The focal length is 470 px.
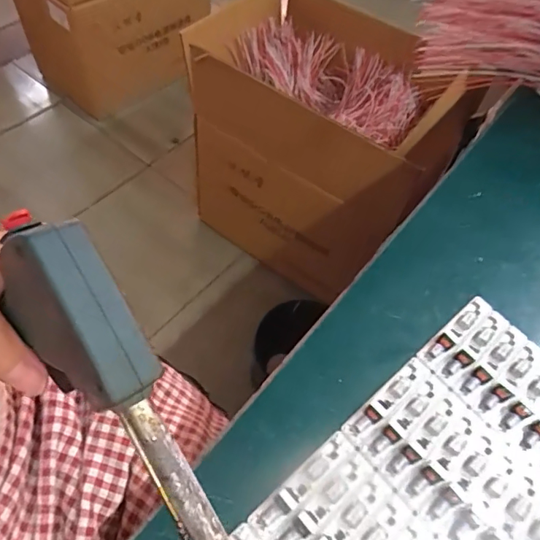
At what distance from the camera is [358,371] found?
1.045ft

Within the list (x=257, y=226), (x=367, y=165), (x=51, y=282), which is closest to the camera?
(x=51, y=282)

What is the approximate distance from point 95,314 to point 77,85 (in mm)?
1463

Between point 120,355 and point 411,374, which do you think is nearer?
point 120,355

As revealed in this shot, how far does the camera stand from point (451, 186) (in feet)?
1.381

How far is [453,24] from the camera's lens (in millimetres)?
744

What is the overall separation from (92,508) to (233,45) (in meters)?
1.008

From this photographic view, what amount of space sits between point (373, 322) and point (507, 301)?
0.105 metres

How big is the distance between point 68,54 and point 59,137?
31.0 centimetres

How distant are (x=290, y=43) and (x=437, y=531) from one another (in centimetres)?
97.7

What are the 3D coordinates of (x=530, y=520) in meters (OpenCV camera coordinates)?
(0.147, 0.142, 0.276)

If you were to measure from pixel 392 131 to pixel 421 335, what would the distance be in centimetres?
65.4

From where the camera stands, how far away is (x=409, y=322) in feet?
1.120

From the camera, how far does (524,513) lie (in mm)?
278

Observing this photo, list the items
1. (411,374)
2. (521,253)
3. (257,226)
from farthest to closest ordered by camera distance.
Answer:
(257,226), (521,253), (411,374)

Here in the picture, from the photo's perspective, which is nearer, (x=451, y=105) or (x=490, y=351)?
(x=490, y=351)

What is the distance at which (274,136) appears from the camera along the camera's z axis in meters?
0.850

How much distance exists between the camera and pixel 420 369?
320 mm

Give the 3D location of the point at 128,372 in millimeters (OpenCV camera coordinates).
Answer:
(-57, 41, 191)

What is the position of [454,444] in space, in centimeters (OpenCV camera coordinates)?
(11.2, 10.5, 29.2)

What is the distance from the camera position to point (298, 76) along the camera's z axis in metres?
1.049

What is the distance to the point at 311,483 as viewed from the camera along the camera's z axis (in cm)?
27.6

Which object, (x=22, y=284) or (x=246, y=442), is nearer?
(x=22, y=284)
